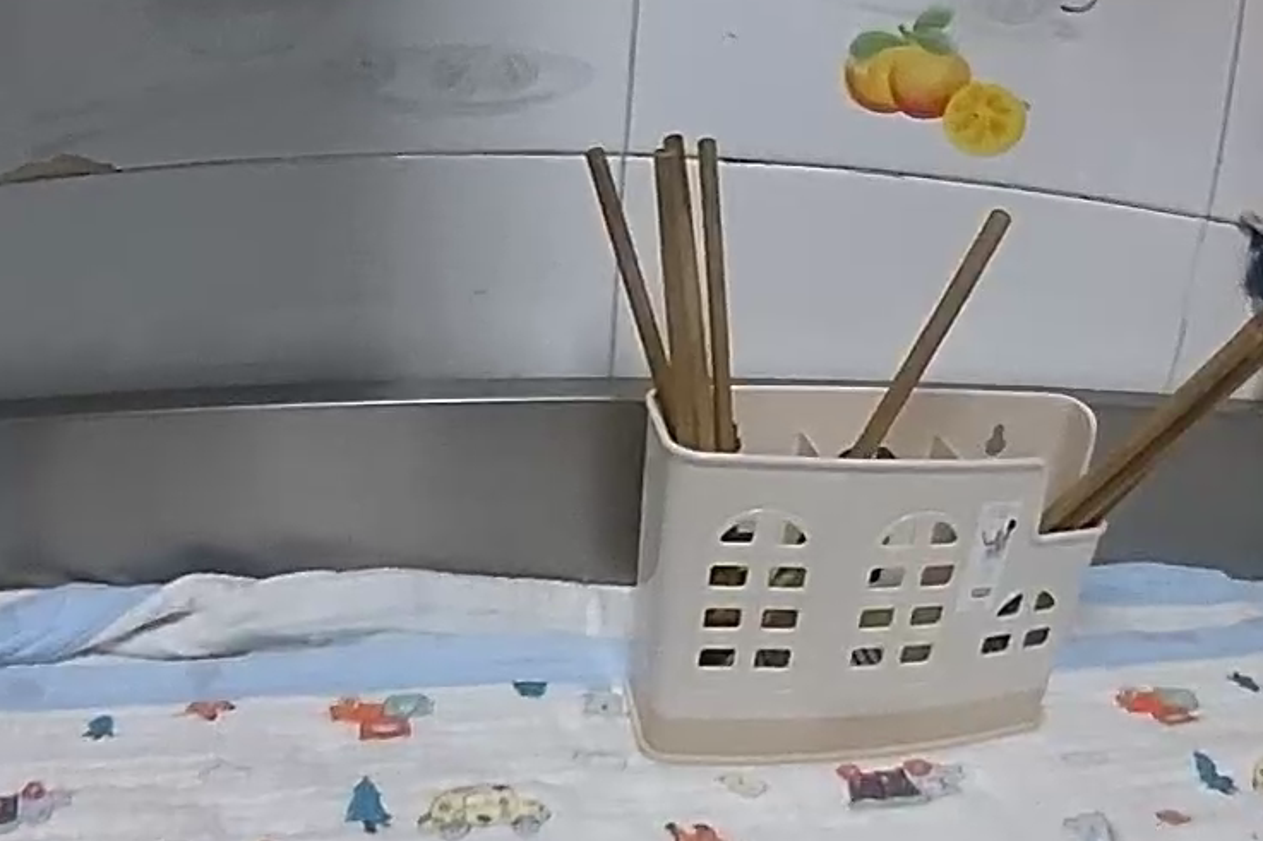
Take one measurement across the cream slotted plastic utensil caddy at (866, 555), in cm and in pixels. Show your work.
Physical size: about 15.7 cm
Edge pixels: (863, 753), (869, 387)
Size in the image = sqrt((869 - 863)^2 + (753 - 387)^2) = 366 px
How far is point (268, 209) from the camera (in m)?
0.434
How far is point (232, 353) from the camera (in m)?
0.464
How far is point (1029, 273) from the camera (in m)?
0.517
